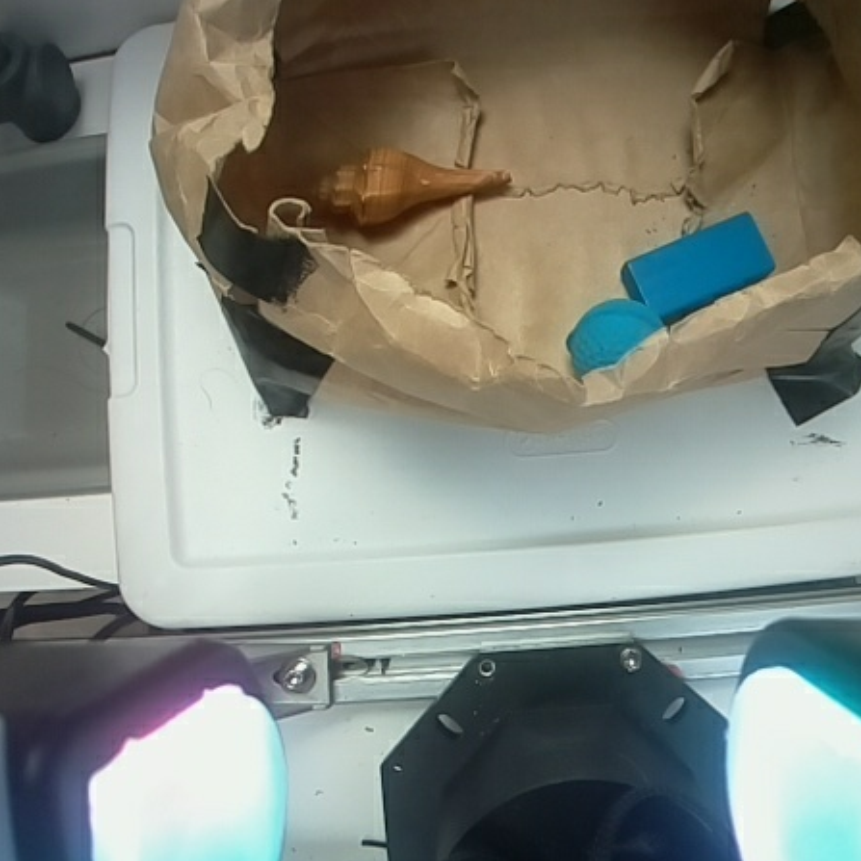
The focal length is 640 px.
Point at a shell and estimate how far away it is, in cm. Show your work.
Position in the image: (399, 183)
Edge pixels: (398, 150), (416, 209)
Span in the image = √((416 − 398)² + (209 − 150)²) = 62 px
Physical span ≈ 2.5 cm
Depth = focal length × physical span / span in the image = 640 × 2.5 / 62 = 25.8 cm
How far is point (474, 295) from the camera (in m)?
0.287
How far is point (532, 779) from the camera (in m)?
0.202
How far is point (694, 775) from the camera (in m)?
0.241
